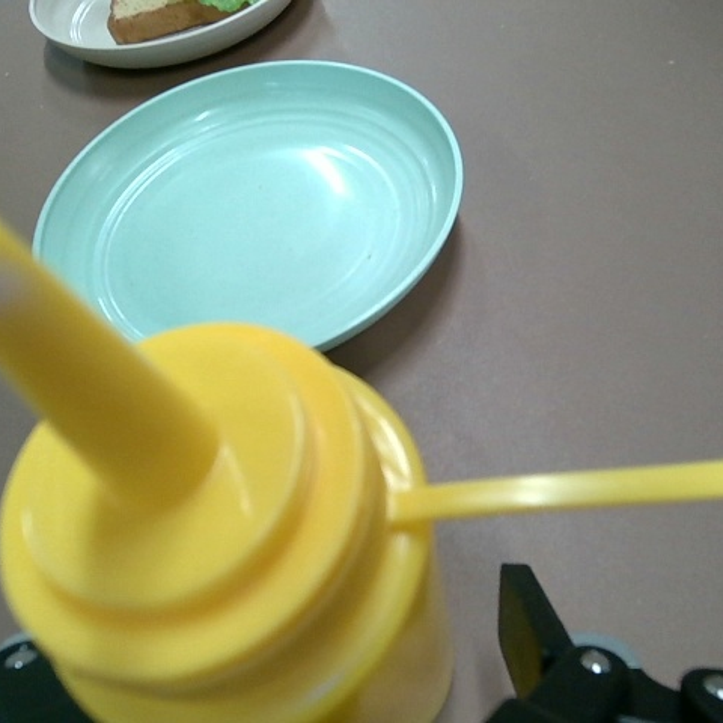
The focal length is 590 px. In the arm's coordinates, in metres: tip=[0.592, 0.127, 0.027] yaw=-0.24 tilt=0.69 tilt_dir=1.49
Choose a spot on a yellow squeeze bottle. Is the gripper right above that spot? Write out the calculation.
Yellow squeeze bottle: at (204, 564)
Spot straight below the gripper: (334, 576)
Error right in the image ≈ 0.004 m
Error up in the image ≈ -0.021 m, after correcting for the viewing angle (in raw pixels, the point is above the landing spot)
Image right, in the arm's axes = (cos(yaw), sin(yaw)) = (cos(-0.24), sin(-0.24)) = (0.971, -0.238)
Image up, in the arm's axes = (-sin(yaw), cos(yaw)) = (0.238, 0.971)
Move = error right · image right + error up · image up = 0.004 · (0.971, -0.238) + (-0.021) · (0.238, 0.971) = (-0.001, -0.021) m
Target = tip + move = (0.592, 0.127) + (-0.001, -0.021) = (0.591, 0.106) m
Length of the move = √((-0.001)² + (-0.021)²) = 0.021 m
Lined up (within 0.02 m)? 0.021 ≥ 0.02, so no
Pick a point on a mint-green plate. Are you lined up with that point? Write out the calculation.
Mint-green plate: at (283, 196)
Spot straight below the gripper: (334, 576)
Error right in the image ≈ -0.034 m
Error up in the image ≈ 0.190 m
Image right, in the arm's axes = (cos(yaw), sin(yaw)) = (cos(-0.24), sin(-0.24)) = (0.971, -0.238)
Image up, in the arm's axes = (-sin(yaw), cos(yaw)) = (0.238, 0.971)
Move = error right · image right + error up · image up = -0.034 · (0.971, -0.238) + 0.190 · (0.238, 0.971) = (0.012, 0.193) m
Target = tip + move = (0.592, 0.127) + (0.012, 0.193) = (0.604, 0.320) m
Length of the move = √(0.012² + 0.193²) = 0.193 m
Lined up (within 0.02 m)? 0.193 ≥ 0.02, so no
